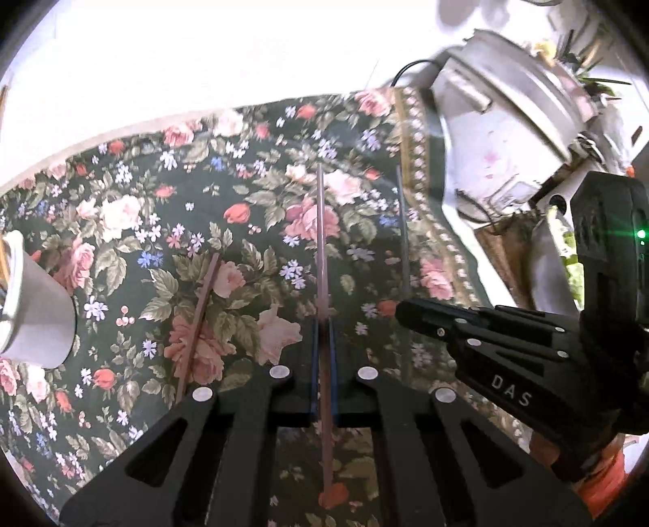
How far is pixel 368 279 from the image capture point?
0.23 m

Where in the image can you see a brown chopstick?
[320,243]

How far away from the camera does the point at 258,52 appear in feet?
0.70

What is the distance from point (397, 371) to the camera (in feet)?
0.66

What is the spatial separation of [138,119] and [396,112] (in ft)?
1.09

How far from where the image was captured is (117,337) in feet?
0.47

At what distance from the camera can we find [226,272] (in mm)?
202

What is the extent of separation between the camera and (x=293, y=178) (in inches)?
10.90

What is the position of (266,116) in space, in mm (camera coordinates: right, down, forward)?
(-76, -186, 276)

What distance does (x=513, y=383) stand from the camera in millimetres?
64

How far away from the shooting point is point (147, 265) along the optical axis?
18.0cm

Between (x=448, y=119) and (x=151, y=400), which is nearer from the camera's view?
(x=151, y=400)

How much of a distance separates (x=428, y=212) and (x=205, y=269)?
0.965ft

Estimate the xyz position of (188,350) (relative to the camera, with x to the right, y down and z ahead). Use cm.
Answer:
(-10.5, 6.9, 16.3)

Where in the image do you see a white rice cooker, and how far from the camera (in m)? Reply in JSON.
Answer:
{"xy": [503, 133], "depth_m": 0.216}

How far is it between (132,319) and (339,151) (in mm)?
301

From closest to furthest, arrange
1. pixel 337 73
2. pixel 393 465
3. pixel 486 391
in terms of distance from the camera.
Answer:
pixel 393 465, pixel 486 391, pixel 337 73

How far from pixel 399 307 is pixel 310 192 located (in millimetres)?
171

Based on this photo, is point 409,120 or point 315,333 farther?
point 409,120
